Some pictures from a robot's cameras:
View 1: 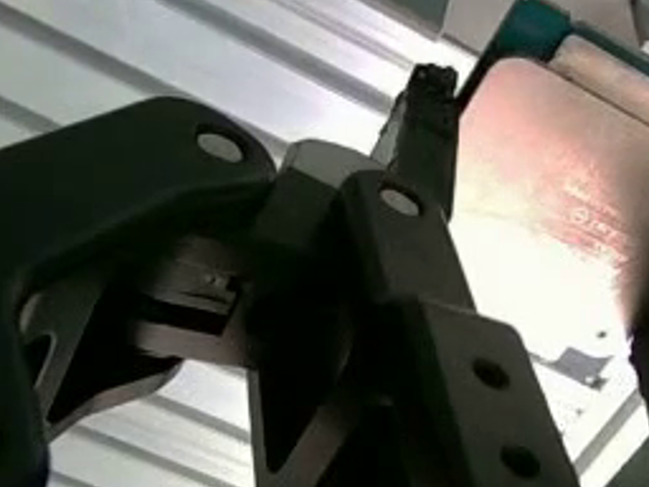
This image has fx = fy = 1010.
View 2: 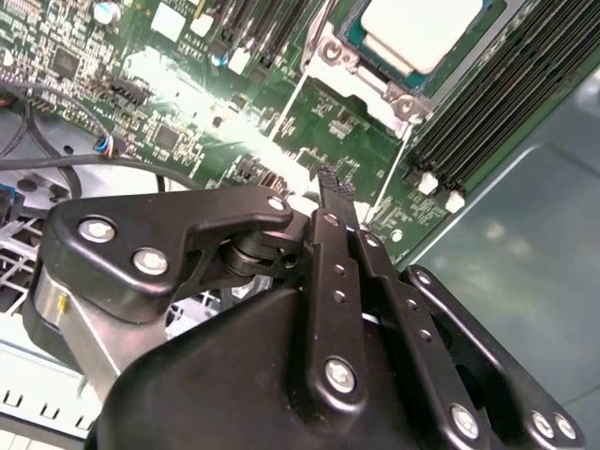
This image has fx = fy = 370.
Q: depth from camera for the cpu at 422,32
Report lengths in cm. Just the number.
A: 16.8
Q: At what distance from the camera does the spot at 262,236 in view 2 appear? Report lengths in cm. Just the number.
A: 10.9
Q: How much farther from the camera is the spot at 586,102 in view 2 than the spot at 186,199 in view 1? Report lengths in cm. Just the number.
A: 8.2
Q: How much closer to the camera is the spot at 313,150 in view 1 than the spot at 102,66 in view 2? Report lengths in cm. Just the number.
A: 6.0
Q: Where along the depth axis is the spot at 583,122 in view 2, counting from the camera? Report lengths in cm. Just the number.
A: 17.5
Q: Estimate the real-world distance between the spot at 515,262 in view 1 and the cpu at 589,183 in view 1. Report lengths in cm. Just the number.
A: 1.7
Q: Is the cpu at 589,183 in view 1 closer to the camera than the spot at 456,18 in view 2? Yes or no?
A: Yes
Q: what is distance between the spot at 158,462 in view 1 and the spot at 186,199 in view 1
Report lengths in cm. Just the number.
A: 46.5
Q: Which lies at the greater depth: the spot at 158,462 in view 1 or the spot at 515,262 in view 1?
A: spot at 158,462 in view 1
